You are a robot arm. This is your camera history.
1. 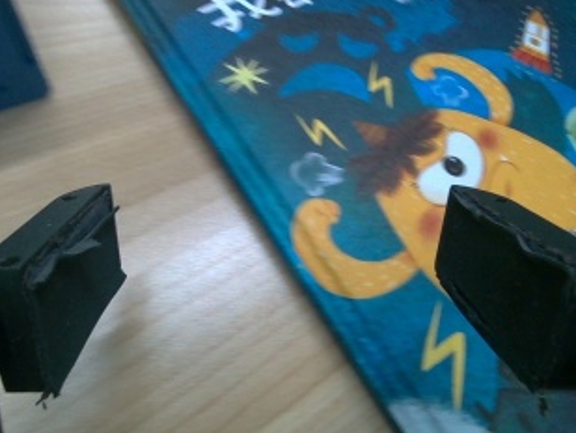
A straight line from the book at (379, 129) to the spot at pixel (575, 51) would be 119 millimeters long.
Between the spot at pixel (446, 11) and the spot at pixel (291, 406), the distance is 189 millimeters.
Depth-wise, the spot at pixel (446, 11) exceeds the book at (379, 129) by 40 millimeters.
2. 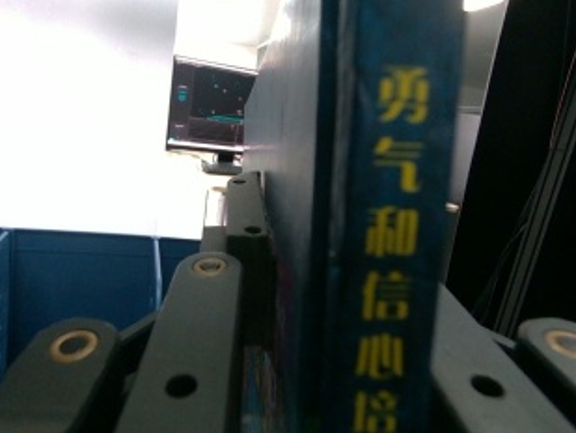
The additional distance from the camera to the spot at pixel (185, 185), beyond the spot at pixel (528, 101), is 279 millimeters.
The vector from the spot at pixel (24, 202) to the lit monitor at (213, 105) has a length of 772 millimeters.
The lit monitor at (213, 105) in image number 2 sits 1594 millimeters from the camera.
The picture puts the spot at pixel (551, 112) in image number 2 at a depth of 1370 millimeters.
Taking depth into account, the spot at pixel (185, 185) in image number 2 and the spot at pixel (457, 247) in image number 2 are 1110 millimeters apart.
